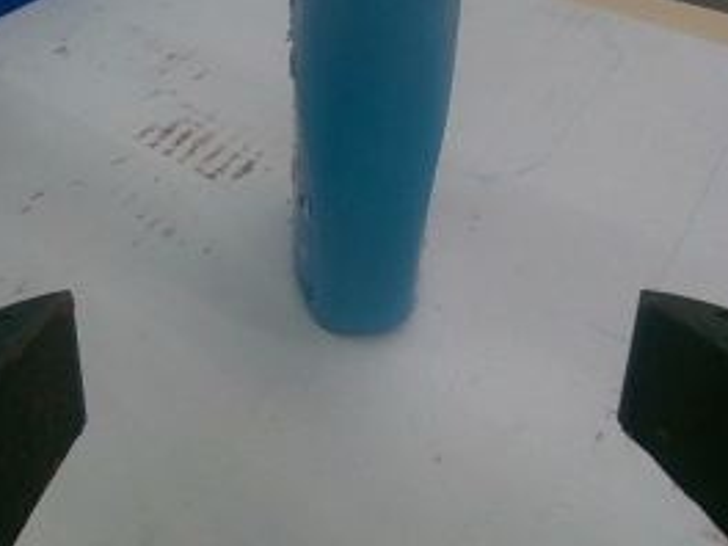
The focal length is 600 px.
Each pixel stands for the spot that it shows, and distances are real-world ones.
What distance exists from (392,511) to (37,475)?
0.541 feet

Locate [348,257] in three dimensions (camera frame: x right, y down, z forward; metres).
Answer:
(-0.006, -0.006, 0.229)

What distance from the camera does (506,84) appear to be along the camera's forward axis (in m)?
0.39

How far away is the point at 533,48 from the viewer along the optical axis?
1.379ft

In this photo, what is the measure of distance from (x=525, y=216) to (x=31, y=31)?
0.37 m

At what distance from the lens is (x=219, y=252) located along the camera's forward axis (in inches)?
11.54

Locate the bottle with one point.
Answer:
(365, 144)

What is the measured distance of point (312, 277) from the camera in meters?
0.25

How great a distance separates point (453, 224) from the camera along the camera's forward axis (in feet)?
1.02

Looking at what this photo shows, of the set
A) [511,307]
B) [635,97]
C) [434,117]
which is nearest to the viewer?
[434,117]

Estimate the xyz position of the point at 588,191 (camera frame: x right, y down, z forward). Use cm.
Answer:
(11.7, -4.3, 33.1)

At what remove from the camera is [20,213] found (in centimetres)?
30.6

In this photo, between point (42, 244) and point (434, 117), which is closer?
point (434, 117)

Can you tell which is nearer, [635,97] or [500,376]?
[500,376]

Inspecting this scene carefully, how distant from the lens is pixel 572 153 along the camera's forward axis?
0.35 metres

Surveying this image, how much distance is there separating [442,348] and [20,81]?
13.09 inches

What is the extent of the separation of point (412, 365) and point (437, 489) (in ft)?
0.17

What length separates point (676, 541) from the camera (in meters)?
0.22
